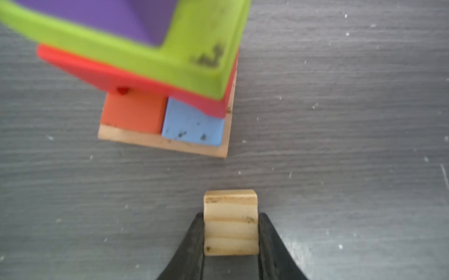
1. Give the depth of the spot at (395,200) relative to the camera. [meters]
0.103 meters
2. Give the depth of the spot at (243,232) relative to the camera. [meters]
0.085 meters
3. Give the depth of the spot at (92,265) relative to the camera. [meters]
0.094 meters
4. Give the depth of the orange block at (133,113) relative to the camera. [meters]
0.076 meters
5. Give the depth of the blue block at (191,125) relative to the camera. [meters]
0.076 meters
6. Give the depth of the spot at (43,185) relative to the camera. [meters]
0.099 meters
